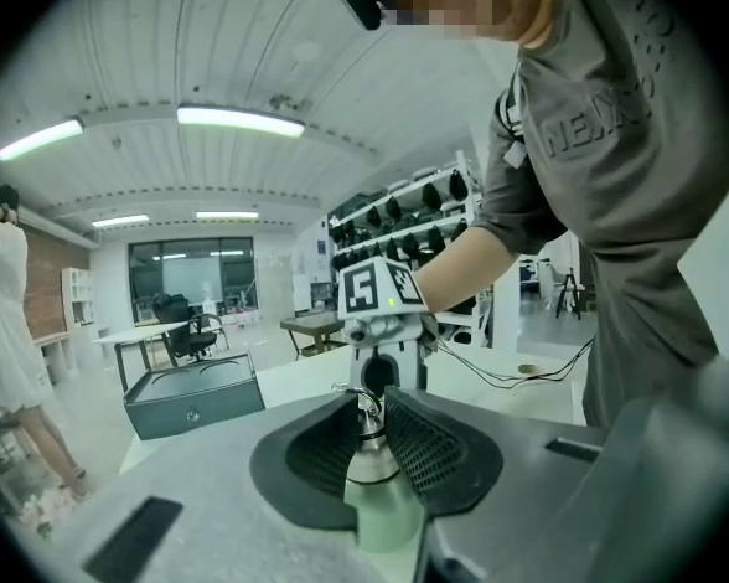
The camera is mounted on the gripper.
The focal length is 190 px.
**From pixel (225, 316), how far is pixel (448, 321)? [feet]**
17.7 feet

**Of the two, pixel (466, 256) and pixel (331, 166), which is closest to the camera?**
Pixel (466, 256)

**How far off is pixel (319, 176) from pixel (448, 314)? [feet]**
10.2 feet

